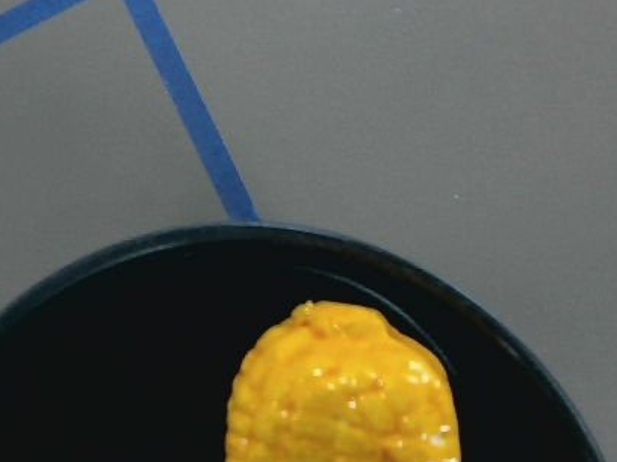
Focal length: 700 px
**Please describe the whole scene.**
A shiny yellow ear of corn, partly out of view, sits in a dark round container at the bottom of the photo. Around the container is a plain grey surface with strips of blue tape on it at the upper left.

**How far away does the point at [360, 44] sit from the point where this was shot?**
24.8 cm

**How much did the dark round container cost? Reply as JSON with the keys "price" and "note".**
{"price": null, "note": "The photo can't show what the container cost."}

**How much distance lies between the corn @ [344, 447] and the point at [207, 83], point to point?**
14.3 cm

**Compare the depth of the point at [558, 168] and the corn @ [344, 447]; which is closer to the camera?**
the corn @ [344, 447]

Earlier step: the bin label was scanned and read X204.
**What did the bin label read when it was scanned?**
X204

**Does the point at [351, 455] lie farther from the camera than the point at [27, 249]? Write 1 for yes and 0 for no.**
0

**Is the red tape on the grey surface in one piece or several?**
The tape is blue, not red.

